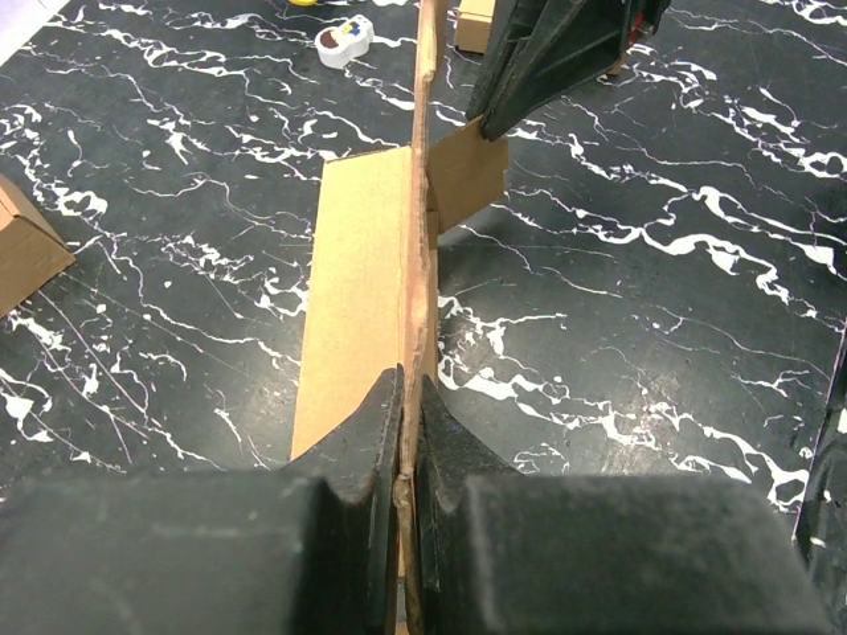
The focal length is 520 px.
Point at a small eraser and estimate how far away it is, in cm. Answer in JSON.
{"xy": [342, 42], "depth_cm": 42.4}
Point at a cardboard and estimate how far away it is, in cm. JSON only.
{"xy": [33, 252], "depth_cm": 35.3}
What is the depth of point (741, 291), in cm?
33.1
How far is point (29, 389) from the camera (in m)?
0.340
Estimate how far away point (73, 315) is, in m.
0.359
